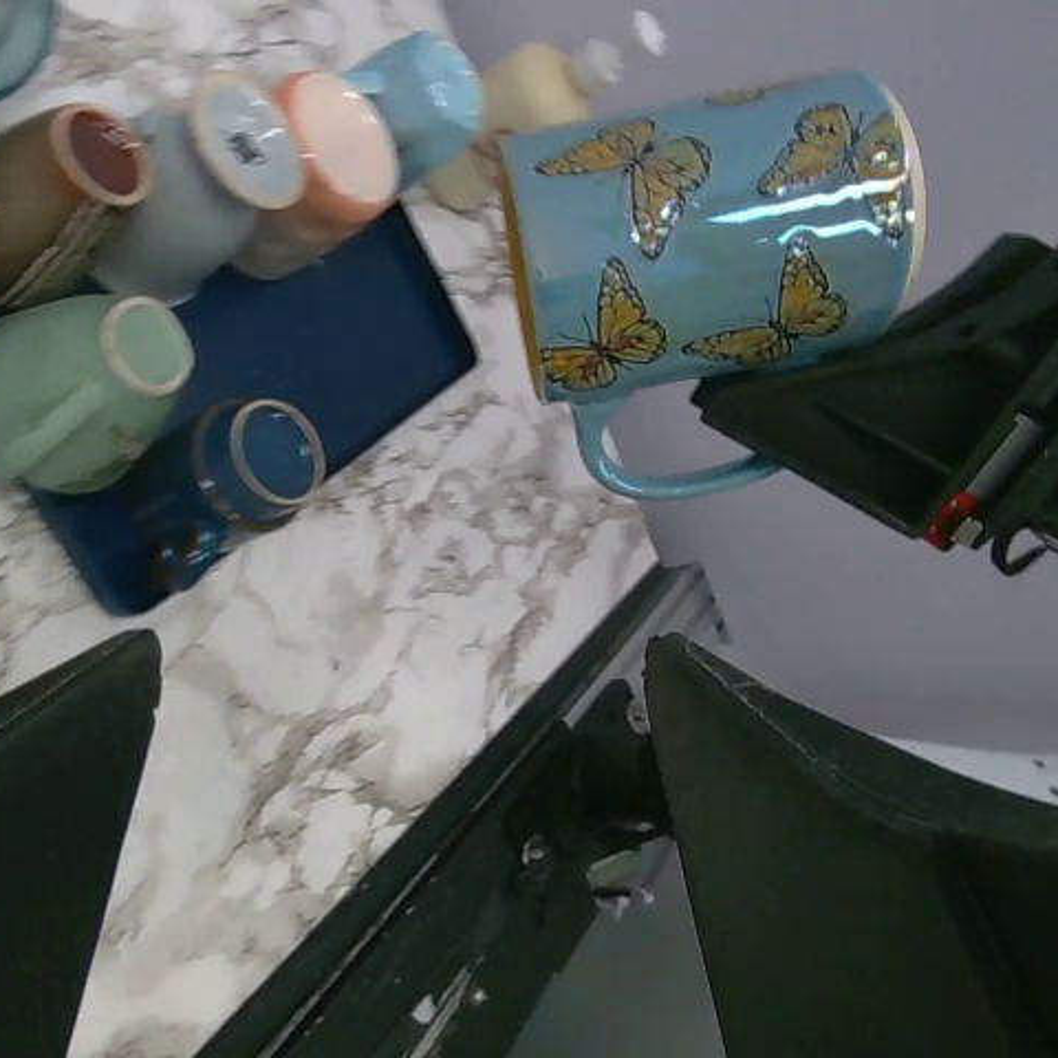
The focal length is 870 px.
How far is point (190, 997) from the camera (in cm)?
38.8
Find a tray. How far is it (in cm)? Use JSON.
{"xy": [353, 340], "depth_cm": 56.5}
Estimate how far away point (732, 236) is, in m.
0.242
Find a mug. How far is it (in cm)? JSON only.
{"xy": [726, 232], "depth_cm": 24.2}
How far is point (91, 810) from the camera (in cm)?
12.0
